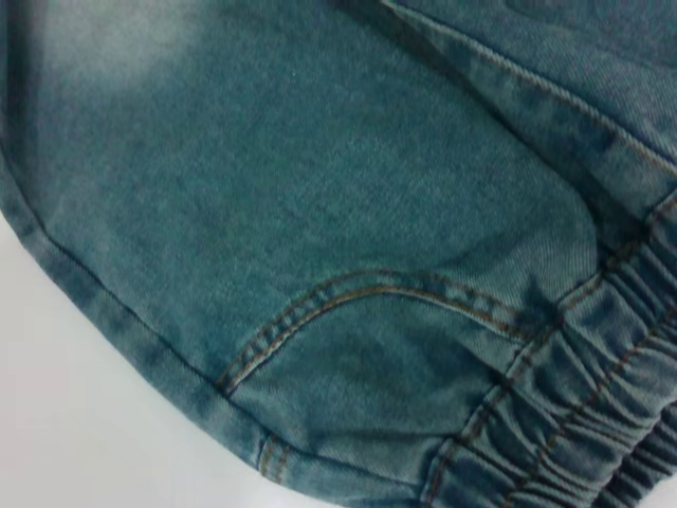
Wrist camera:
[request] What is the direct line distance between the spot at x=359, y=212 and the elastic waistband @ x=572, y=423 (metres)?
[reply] 0.106m
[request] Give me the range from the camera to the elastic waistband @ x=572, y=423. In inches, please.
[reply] 8.3in
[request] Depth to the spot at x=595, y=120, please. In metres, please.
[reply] 0.216m
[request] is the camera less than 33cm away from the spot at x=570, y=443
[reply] yes
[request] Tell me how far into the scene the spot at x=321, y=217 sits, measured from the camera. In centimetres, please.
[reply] 25.0cm
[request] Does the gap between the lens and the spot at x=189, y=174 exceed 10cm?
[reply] yes
